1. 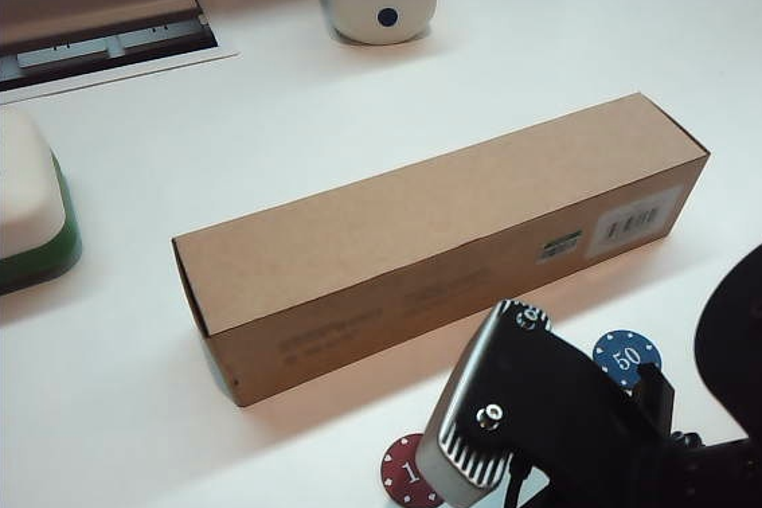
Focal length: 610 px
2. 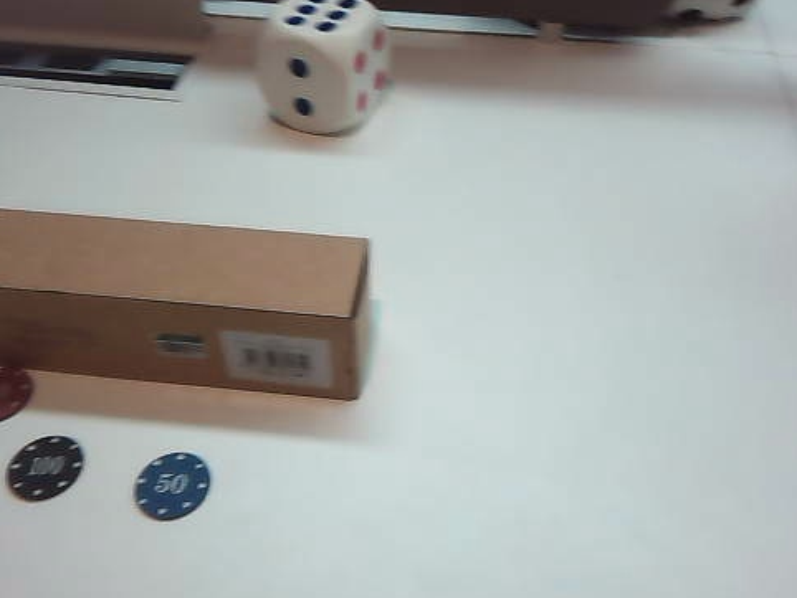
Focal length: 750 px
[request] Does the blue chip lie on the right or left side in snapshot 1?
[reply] right
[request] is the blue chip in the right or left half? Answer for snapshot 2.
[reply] left
